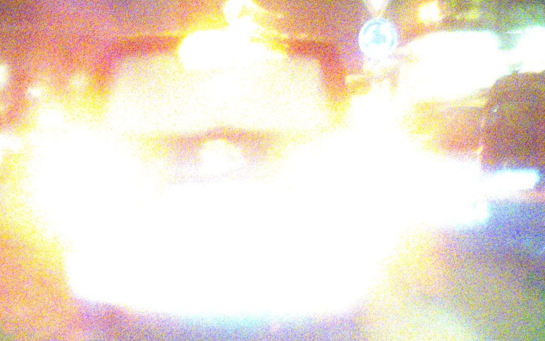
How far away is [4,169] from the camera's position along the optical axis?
30660 millimetres

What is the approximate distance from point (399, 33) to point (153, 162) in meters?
17.0

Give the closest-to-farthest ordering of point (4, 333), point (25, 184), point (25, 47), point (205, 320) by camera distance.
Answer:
point (205, 320), point (4, 333), point (25, 184), point (25, 47)

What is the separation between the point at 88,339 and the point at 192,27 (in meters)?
2.10

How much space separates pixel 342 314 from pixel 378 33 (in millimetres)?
16727

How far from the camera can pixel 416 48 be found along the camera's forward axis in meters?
26.5

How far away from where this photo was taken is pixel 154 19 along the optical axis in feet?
32.5

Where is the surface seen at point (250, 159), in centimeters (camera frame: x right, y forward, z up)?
(-13, 986, 7)

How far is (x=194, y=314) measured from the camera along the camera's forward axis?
978 centimetres

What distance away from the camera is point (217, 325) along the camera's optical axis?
32.3 ft

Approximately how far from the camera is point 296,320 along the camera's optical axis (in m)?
9.83

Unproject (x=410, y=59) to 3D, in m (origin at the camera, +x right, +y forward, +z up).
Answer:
(2.22, 26.55, 1.77)

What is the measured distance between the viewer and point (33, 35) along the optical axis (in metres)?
61.5

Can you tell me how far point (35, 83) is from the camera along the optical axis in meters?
61.8

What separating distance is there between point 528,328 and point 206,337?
2452 millimetres

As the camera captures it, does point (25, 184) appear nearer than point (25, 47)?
Yes

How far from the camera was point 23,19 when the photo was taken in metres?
60.4

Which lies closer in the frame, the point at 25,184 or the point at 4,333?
the point at 4,333

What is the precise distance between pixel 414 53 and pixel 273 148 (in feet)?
55.3

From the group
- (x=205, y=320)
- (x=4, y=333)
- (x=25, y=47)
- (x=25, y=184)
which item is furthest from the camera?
(x=25, y=47)

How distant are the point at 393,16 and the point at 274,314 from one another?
17.1m

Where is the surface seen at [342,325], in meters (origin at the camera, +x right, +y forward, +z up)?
(0.42, 9.93, -0.92)
